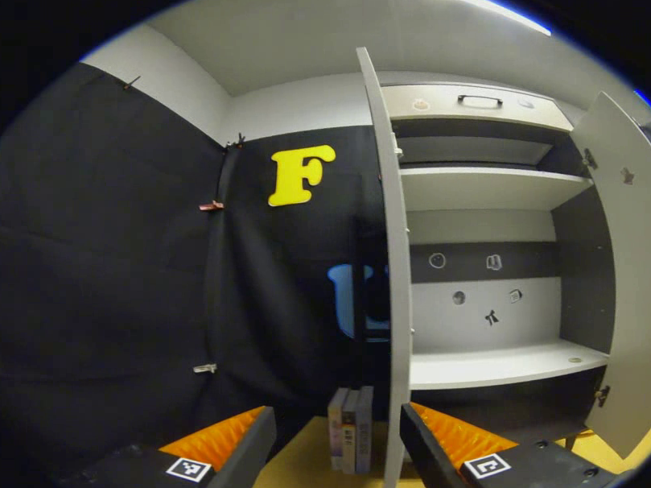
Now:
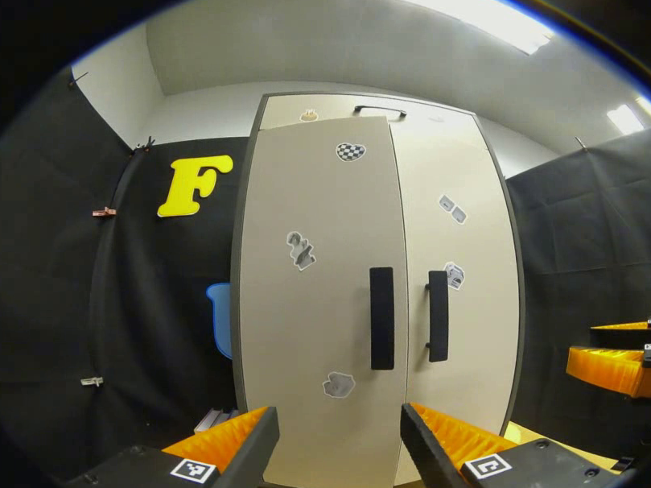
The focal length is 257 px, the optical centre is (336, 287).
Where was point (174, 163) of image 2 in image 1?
[274, 156]
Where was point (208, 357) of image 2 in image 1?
[335, 339]
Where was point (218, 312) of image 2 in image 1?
[341, 293]
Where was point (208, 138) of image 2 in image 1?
[300, 131]
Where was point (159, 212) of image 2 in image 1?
[270, 202]
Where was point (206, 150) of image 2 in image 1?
[303, 142]
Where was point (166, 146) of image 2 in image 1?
[258, 142]
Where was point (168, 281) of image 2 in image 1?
[288, 267]
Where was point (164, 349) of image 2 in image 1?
[286, 334]
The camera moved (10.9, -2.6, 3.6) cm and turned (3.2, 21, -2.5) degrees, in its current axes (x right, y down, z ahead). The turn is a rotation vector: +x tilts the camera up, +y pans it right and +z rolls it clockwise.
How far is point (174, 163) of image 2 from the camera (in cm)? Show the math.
Match in image 1: (274, 156)
Lens distortion: too large to triangulate
Depth by eye ≈ 88.8 cm
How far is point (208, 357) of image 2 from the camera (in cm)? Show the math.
Match in image 1: (335, 339)
Lens distortion: too large to triangulate
Depth by eye ≈ 86.0 cm
